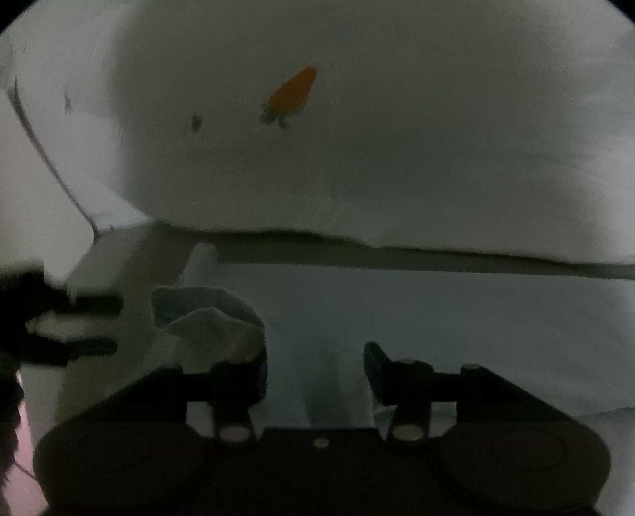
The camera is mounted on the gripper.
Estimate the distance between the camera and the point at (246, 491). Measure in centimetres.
3.9
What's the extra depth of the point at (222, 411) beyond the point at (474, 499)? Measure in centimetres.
3.1
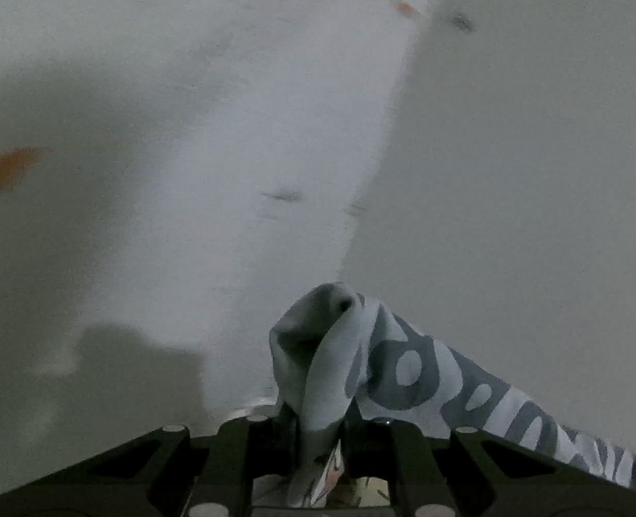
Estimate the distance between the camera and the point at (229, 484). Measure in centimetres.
6.3
